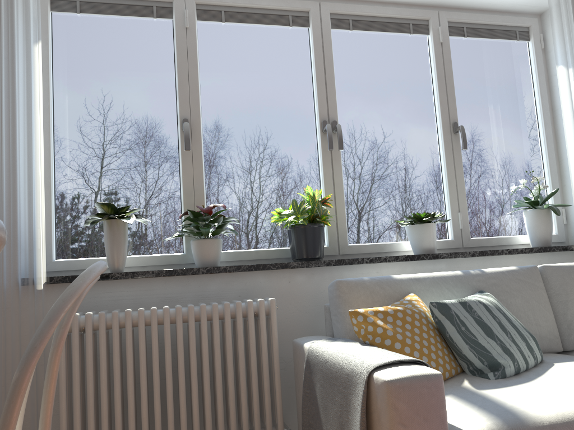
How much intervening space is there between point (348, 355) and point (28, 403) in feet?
4.37

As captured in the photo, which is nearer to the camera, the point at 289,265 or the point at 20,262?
the point at 20,262

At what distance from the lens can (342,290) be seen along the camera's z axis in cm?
210

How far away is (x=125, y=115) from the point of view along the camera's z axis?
2.54m

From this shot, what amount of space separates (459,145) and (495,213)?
0.47 metres

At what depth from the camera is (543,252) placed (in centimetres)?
271

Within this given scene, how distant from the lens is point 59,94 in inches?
97.2

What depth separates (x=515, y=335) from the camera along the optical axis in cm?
187

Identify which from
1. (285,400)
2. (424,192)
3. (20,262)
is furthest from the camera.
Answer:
(424,192)

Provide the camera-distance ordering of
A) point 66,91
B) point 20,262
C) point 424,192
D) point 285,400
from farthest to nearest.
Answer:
point 424,192 > point 66,91 > point 285,400 > point 20,262

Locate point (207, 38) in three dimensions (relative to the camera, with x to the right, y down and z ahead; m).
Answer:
(-0.43, -1.00, 2.69)

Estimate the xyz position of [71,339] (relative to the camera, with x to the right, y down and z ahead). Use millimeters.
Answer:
(-918, 494, 2116)

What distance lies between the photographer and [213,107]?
8.71ft

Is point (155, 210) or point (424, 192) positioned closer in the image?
point (155, 210)

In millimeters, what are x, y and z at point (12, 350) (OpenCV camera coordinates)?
(-1102, 509, 1996)

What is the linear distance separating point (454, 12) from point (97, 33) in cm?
209

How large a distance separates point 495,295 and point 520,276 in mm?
194

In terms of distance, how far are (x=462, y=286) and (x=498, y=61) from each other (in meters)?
1.70

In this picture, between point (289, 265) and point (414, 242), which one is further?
point (414, 242)

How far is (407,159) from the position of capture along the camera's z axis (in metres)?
2.90

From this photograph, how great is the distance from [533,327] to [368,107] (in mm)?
1462

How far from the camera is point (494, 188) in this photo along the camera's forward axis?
3.02m

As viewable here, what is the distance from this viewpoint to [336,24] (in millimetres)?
2877
